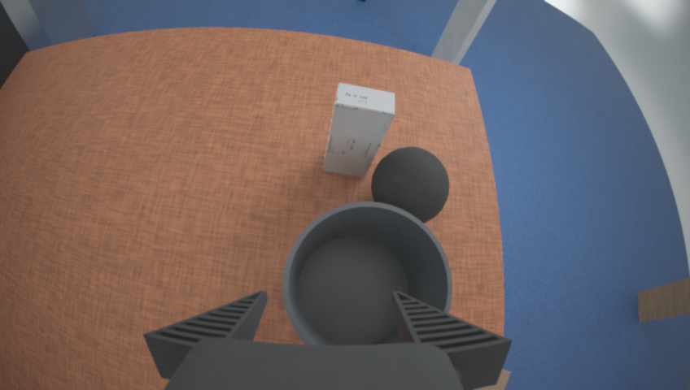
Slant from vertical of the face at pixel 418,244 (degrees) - 2°
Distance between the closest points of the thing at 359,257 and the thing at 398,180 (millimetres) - 7 mm
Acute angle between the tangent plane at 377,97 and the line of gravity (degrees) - 90°
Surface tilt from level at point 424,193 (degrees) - 35°
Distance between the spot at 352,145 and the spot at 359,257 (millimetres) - 96 mm
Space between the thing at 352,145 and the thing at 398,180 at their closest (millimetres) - 5 mm
